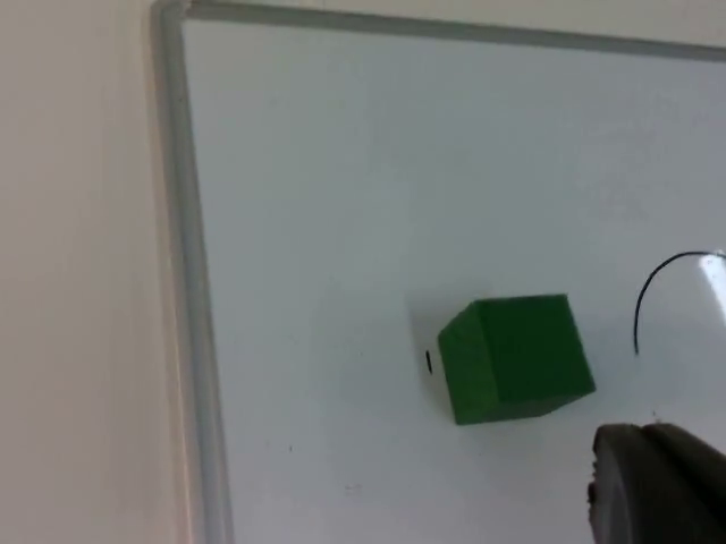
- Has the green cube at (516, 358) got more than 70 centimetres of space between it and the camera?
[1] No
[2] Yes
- [1] No
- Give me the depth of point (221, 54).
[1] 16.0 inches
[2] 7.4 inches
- [1] 16.0 inches
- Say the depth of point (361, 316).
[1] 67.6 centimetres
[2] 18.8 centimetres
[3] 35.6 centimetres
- [3] 35.6 centimetres
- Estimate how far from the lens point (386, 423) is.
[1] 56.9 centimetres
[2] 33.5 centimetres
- [2] 33.5 centimetres
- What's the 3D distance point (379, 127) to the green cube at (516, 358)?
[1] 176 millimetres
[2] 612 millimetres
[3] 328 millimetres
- [1] 176 millimetres
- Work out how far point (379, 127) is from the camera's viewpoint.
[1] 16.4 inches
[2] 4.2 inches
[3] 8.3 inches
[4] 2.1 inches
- [1] 16.4 inches
